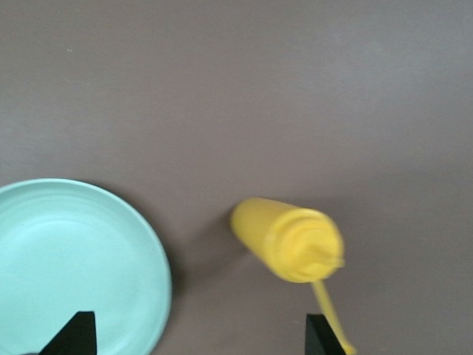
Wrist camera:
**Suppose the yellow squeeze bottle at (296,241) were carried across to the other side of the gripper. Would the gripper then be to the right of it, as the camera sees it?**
Yes

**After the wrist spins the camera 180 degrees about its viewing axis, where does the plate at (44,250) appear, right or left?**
Right

